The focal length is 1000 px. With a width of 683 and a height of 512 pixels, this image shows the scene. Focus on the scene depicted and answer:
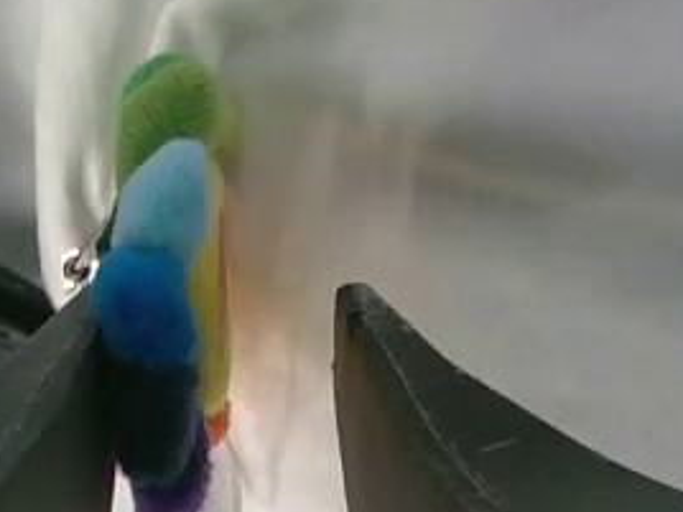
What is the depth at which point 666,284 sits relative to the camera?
14.1 centimetres

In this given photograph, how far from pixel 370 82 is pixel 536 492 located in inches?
3.54

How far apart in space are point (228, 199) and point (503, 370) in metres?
0.05

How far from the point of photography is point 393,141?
0.15 metres

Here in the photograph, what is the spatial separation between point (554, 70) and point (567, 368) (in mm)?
44

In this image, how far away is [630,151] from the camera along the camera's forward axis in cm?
13.8

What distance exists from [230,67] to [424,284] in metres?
0.05

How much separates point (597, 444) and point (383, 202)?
0.157 feet

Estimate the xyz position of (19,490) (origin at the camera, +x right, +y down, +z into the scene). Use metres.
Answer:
(-0.026, 0.019, 0.079)

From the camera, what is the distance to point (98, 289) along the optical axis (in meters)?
0.12

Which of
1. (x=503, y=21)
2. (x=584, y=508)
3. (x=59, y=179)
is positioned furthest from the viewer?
(x=59, y=179)

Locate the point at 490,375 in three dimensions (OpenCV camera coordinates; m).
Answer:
(0.023, 0.018, 0.159)

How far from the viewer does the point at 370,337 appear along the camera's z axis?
0.12m

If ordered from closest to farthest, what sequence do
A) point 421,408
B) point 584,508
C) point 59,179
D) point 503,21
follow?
1. point 584,508
2. point 421,408
3. point 503,21
4. point 59,179

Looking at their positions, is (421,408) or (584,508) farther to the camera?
(421,408)

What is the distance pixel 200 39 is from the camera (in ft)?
0.55

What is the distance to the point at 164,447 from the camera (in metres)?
0.13

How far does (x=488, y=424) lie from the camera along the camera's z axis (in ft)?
0.31

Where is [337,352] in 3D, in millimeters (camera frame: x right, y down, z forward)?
(-1, 13, 141)

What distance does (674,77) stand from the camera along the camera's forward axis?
0.13 meters

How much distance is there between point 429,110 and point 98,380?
0.07 meters

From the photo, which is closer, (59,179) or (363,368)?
(363,368)
